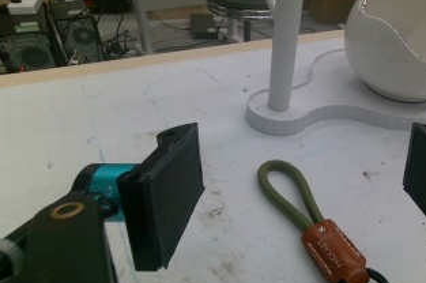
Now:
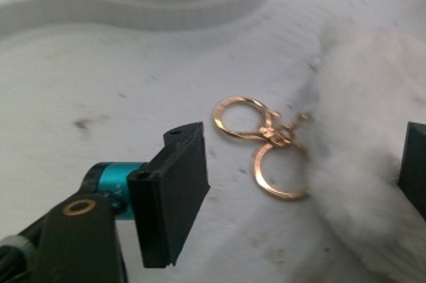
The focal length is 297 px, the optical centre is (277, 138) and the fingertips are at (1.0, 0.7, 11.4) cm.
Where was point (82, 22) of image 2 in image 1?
[348, 119]
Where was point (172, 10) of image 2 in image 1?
[402, 118]
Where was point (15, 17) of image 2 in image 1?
[323, 113]
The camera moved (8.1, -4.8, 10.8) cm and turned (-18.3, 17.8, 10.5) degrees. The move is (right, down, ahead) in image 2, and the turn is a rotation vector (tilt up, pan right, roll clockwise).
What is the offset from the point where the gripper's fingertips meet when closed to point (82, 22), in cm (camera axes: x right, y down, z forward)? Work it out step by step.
Same point in image 1: (348, 119)
Lens distortion: small
Corrected for the turn = (348, 119) rotated by (18.3, -17.8, -10.5) degrees = (242, 15)
Disparity in x = 242 − 82 = 160 px
Pixels from centre = 242 − 277 = -35 px
Depth = (focal length × move right − pixels from centre × move ahead) / disparity = (297 × 8.1 − (-35) × 10.8) / 160 = (2405.7 − (-378)) / 160 = 2783.7 / 160 = 17.4 cm
Right of the camera ≈ -11.6 cm
Down from the camera ≈ -6.9 cm
From the fingertips = (right, down, depth) − fingertips = (-11.6, -6.9, 17.4) − (1.0, 0.7, 11.4) = (-12.6, -7.6, 6.0) cm
Between the fingers? no
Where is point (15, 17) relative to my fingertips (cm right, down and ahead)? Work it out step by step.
Same point in image 1: (323, 113)
Lens distortion: small
Corrected for the turn = (323, 113) rotated by (18.3, -17.8, -10.5) degrees = (214, 11)
Disparity in x = 214 − 15 = 199 px
Pixels from centre = 214 − 277 = -63 px
Depth = (focal length × move right − pixels from centre × move ahead) / disparity = (297 × 8.1 − (-63) × 10.8) / 199 = (2405.7 − (-680.4)) / 199 = 3086.1 / 199 = 15.5 cm
Right of the camera ≈ -13.8 cm
Down from the camera ≈ -6.4 cm
From the fingertips = (right, down, depth) − fingertips = (-13.8, -6.4, 15.5) − (1.0, 0.7, 11.4) = (-14.8, -7.1, 4.1) cm
Between the fingers? no
